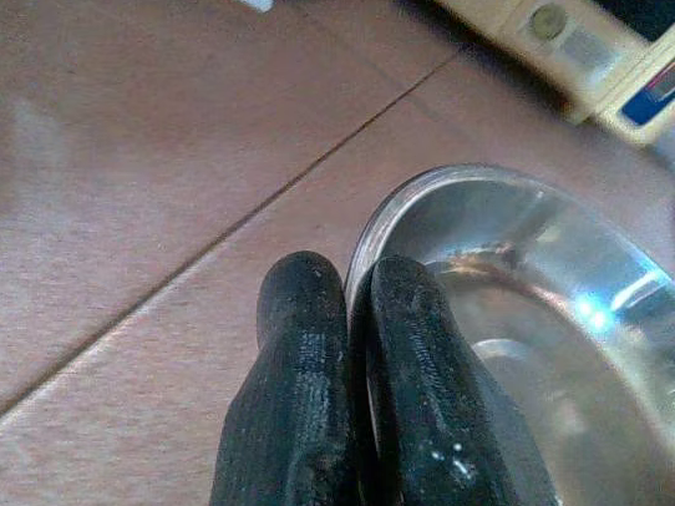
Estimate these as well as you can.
[request] Give me the range from the camera to pixel [372, 492]. [centimeters]
[reply] 6.7 centimeters
[request] the camera and pixel [11, 430] more than 20 centimeters apart? (yes/no)
[reply] no
[request] Can you tell how far pixel [572, 261] is from the camera? [centimeters]
[reply] 18.3 centimeters
[request] What is the range offset of pixel [491, 242] behind pixel [24, 140]? [centimeters]
[reply] 4.0 centimeters
[request] What's the camera's distance to pixel [108, 91]? [centimeters]
[reply] 16.2 centimeters
[request] Tell me the distance from the viewpoint to pixel [274, 239]. [centimeters]
[reply] 15.6 centimeters
